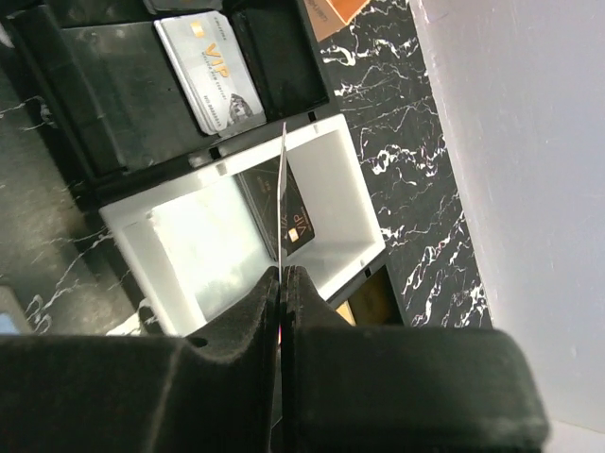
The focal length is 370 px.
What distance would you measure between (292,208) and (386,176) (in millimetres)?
174

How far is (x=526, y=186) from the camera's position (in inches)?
21.83

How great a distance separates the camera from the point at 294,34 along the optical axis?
289 millimetres

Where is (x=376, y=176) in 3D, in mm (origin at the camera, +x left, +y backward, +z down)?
(-89, -451, -66)

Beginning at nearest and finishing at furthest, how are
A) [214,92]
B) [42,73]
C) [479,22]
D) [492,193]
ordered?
[42,73], [214,92], [479,22], [492,193]

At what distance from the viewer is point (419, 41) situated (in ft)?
1.763

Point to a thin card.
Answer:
(282, 189)

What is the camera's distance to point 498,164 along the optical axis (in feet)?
1.861

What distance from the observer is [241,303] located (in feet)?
0.326

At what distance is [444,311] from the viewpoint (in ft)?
1.797

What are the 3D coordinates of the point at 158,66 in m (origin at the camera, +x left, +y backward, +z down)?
(0.107, -0.272, -0.121)

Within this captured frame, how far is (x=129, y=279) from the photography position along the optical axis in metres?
0.254

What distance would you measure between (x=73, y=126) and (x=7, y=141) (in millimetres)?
43

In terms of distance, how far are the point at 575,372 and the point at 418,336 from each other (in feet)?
2.567

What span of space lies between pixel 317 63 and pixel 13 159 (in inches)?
8.25

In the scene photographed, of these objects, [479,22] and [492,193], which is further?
[492,193]

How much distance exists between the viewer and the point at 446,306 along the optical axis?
0.553 metres
